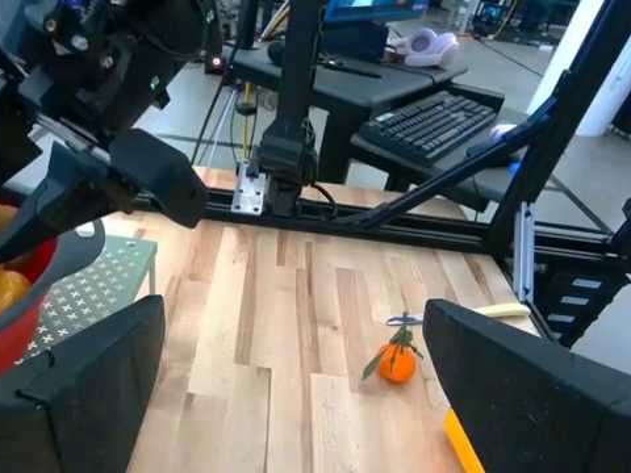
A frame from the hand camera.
Operator: If I wanted my jaws lined up with the leaf seen at (377, 359), how far would I slide sideways (mm)?
Robot: 127 mm right, approximately.
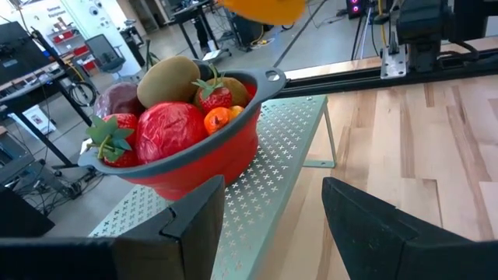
Operator: If I wanted my jaws lined up with the red bowl seen at (220, 155), how far would I slide sideways (mm)?
Robot: 38 mm left, approximately.
